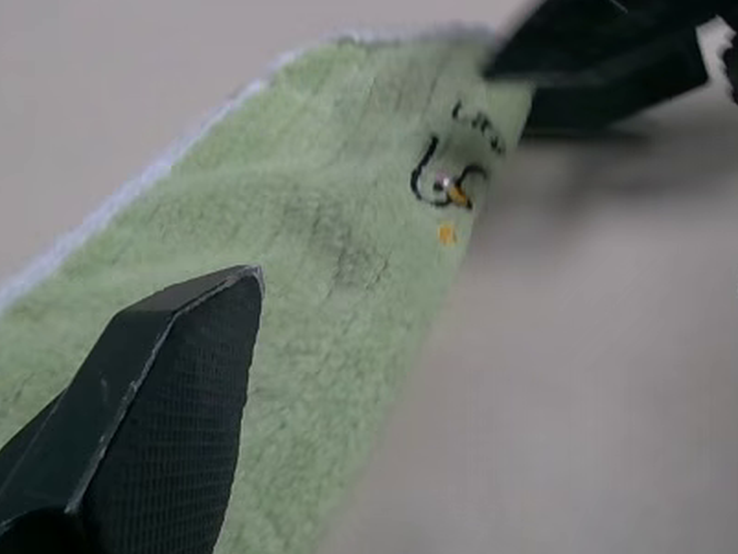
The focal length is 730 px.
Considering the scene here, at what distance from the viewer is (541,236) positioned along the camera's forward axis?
0.21 m

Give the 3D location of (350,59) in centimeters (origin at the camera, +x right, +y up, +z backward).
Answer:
(-0.7, 7.8, -25.9)

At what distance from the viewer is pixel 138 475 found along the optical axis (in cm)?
6.8

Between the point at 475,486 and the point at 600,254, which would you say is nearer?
the point at 475,486

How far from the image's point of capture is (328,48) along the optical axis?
10.45 inches

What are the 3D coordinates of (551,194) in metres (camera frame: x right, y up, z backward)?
(0.058, 0.026, -0.228)

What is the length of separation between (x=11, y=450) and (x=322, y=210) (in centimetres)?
14.2

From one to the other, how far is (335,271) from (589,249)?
2.96 inches

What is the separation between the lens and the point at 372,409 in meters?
0.17

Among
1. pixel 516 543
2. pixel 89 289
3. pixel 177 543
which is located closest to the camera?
pixel 177 543

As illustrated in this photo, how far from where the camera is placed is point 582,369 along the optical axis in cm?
17.9

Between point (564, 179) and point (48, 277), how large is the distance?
15.5cm

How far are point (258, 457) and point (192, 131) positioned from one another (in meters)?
0.13

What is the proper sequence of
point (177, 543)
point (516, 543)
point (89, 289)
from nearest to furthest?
point (177, 543), point (516, 543), point (89, 289)

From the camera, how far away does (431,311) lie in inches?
7.46

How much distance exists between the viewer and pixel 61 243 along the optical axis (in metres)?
0.21

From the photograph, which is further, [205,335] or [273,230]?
[273,230]

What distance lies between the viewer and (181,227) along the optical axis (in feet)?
0.68

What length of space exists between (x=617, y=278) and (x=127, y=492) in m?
0.16

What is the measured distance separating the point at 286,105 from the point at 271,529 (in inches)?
5.75

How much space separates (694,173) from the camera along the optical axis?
23.5 centimetres

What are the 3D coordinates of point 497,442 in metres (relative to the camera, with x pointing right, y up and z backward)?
(0.029, -0.037, -0.165)
